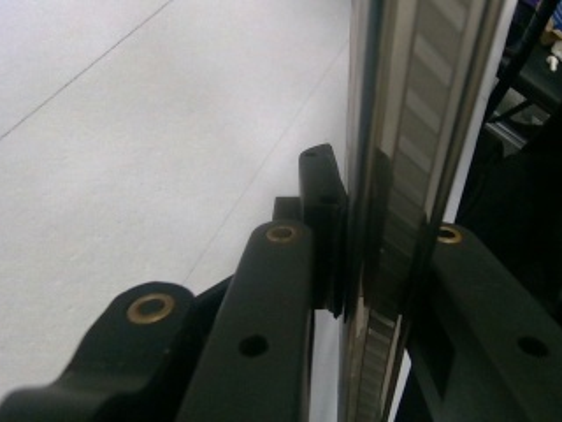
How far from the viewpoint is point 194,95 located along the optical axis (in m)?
0.195

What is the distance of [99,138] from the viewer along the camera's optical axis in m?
0.174

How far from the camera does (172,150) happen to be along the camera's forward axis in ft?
0.593

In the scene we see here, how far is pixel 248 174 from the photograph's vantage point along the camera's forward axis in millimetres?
187

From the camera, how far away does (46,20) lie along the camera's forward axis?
0.189 meters

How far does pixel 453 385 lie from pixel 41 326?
0.140m

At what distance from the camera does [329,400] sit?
6.22 inches

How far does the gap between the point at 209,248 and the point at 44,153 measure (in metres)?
0.077

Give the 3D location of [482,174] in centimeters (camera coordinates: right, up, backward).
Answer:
(13.4, 2.4, -24.2)

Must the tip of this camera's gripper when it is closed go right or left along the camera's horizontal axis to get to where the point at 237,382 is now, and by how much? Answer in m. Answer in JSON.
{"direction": "left", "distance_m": 0.020}

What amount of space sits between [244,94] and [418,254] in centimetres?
16.1

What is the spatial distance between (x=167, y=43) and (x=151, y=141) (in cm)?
6.0

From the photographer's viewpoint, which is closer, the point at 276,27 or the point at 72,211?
the point at 72,211

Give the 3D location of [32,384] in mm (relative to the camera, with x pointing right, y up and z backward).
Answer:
(-83, -58, -135)

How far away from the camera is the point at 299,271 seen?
2.74 inches

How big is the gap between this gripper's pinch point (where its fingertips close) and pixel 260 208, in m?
0.079

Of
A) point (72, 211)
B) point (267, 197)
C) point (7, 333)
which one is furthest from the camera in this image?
point (267, 197)

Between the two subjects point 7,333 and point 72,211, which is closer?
point 7,333

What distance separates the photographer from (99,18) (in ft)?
0.647

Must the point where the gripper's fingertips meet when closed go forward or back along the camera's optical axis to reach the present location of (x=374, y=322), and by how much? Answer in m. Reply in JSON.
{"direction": "back", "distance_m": 0.031}

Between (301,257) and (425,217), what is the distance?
0.025 metres

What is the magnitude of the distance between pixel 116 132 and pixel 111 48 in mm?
48

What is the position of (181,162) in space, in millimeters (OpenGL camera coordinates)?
(-45, 22, -180)

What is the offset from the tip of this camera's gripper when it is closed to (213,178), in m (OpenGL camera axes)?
(-0.046, 0.011, -0.074)

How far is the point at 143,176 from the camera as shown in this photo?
172mm

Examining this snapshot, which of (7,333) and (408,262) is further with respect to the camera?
(7,333)

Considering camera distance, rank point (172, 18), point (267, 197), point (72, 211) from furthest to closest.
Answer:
point (172, 18)
point (267, 197)
point (72, 211)
